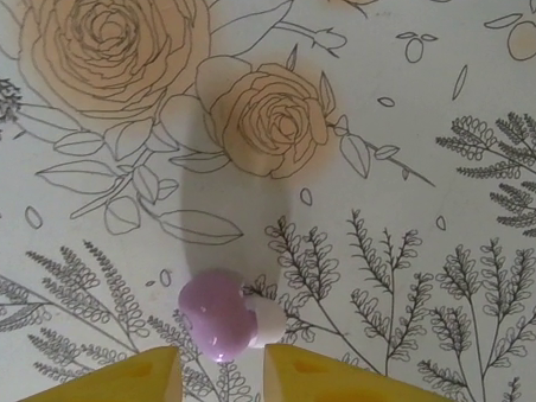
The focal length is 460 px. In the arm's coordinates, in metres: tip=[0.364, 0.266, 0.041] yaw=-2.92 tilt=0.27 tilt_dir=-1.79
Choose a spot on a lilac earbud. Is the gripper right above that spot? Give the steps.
Lilac earbud: at (227, 321)
Going straight down, the gripper lands at: (216, 334)
Gap right in the picture ~ 0.003 m
Gap up in the picture ~ 0.002 m
Picture right, in the arm's axes = (cos(yaw), sin(yaw)) = (cos(-2.92), sin(-2.92)) = (-0.976, -0.220)
Picture up, in the arm's axes = (-sin(yaw), cos(yaw)) = (0.220, -0.976)
Move = gap right * picture right + gap up * picture up = 0.003 * (-0.976, -0.220) + 0.002 * (0.220, -0.976) = (-0.002, -0.003) m
New position = tip + move = (0.364, 0.266) + (-0.002, -0.003) = (0.362, 0.263) m
Length of the move = sqrt((-0.002)**2 + (-0.003)**2) = 0.004 m
Lined up (within 0.02 m)? 0.004 < 0.02, so yes
